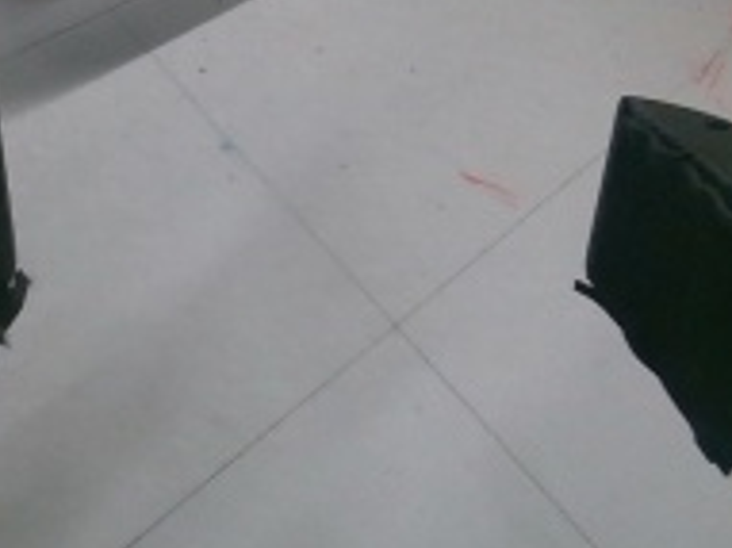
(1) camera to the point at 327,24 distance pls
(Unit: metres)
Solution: ~0.193 m.
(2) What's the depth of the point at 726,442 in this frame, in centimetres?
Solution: ~9.3 cm.
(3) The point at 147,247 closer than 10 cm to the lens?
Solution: No.
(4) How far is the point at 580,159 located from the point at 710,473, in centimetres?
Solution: ~7.2 cm.
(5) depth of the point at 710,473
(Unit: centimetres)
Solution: ~17.1 cm.
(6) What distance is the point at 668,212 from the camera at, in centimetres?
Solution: ~9.8 cm.
